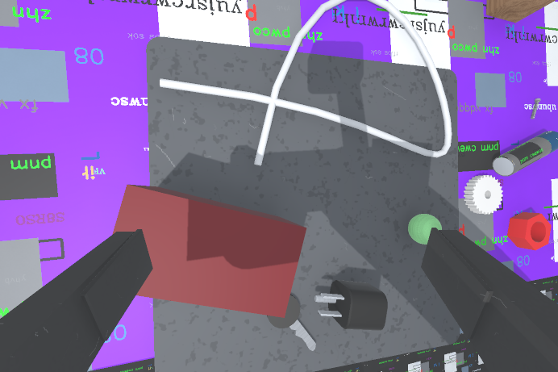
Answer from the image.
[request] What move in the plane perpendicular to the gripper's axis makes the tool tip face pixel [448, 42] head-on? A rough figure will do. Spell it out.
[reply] right by six inches; up by three inches
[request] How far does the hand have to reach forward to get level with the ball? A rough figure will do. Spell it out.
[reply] five inches
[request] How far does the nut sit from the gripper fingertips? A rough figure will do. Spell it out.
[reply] twelve inches
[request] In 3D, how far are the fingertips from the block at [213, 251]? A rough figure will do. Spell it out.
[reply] three inches
